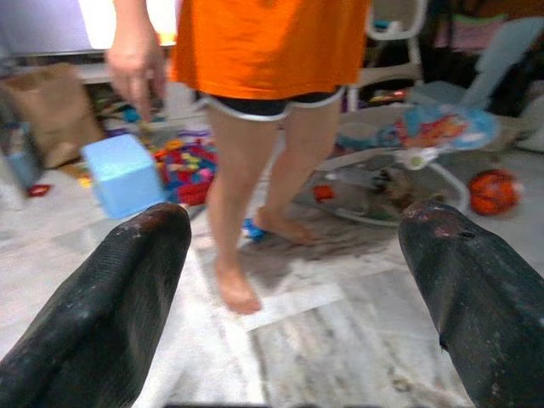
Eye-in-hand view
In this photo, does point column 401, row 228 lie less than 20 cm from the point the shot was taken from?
Yes.
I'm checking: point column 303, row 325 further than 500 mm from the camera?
Yes.
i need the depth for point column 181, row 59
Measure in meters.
0.59 m.
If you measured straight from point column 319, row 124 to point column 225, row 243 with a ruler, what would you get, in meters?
0.39 m.
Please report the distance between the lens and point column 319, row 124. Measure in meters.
0.79 m.
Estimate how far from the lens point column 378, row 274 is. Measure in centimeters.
106 cm.
